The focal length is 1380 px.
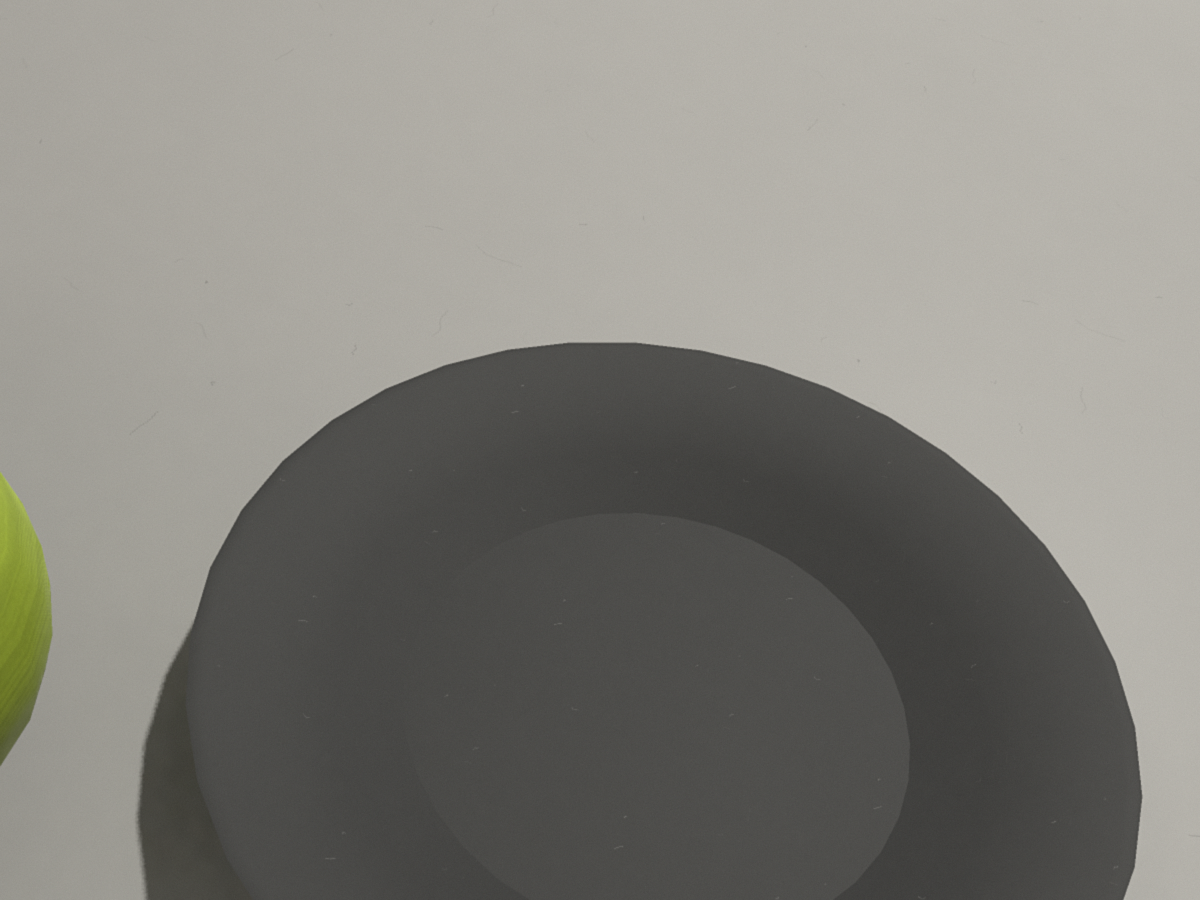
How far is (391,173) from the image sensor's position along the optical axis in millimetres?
394

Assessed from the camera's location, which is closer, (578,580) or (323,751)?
(323,751)

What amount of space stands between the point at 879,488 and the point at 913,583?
2.4cm

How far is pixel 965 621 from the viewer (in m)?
0.287

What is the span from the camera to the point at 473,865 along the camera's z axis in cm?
24.1

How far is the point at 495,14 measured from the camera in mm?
470

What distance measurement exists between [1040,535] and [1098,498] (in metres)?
0.023

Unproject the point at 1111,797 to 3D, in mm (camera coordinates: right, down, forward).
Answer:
(93, 63, 250)

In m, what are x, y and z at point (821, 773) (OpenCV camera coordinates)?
(0.042, 0.062, 0.265)

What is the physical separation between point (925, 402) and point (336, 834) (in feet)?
0.632

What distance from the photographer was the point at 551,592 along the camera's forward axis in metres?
0.287

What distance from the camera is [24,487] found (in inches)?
11.56

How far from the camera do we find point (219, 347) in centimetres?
33.3

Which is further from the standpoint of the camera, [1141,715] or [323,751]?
[1141,715]

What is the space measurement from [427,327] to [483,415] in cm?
5.2

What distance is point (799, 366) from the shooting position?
0.357m

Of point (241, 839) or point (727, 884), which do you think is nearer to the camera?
point (241, 839)
